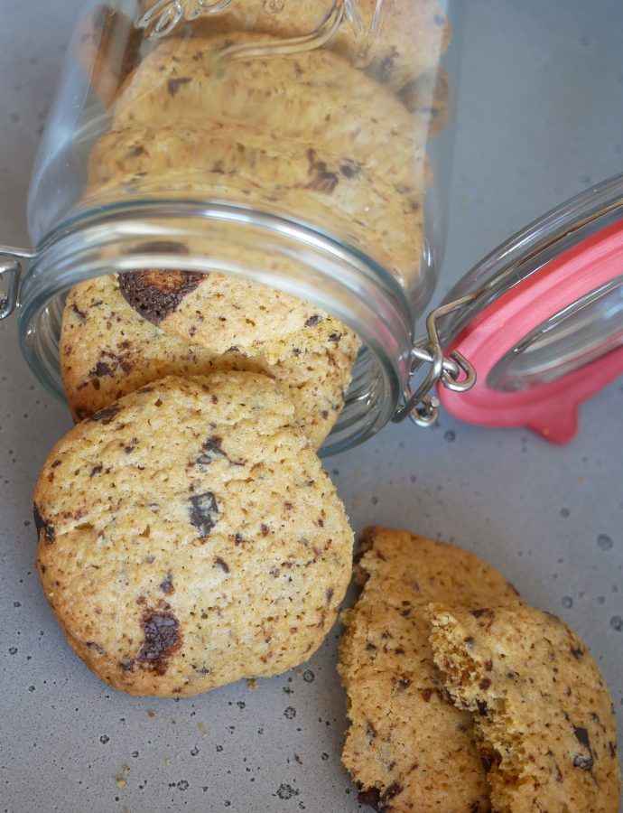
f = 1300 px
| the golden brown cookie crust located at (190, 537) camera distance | 0.30 m. |
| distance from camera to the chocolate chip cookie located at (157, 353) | 0.32 m. |
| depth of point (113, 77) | 0.32 m. |
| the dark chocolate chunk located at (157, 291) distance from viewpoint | 0.31 m. |
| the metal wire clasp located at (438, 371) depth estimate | 0.31 m. |
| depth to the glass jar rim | 0.27 m. |
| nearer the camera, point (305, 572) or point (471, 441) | Point (305, 572). |
